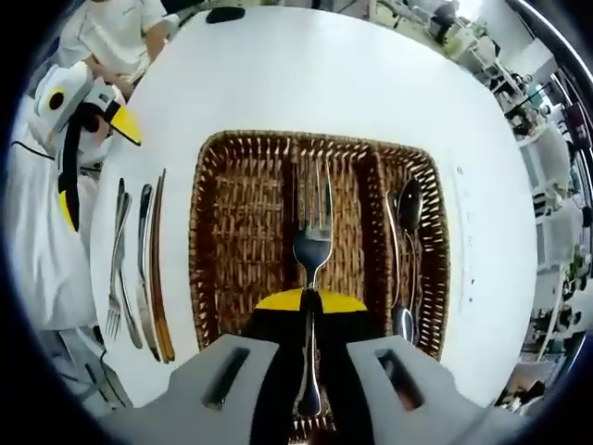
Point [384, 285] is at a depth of 160mm.
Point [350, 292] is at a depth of 186mm.
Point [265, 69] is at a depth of 243mm.
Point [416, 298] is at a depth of 193mm.
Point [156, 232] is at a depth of 168mm.
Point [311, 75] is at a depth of 253mm.
